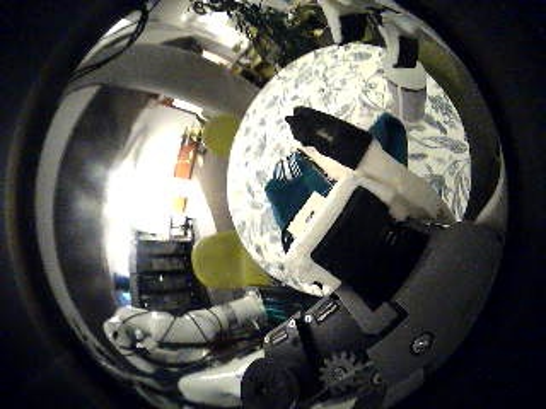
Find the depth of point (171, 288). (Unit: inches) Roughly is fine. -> Around 92 in.
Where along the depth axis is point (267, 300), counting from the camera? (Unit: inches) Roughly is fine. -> That's 18 in.
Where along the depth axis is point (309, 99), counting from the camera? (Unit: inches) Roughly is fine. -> Close to 14 in.
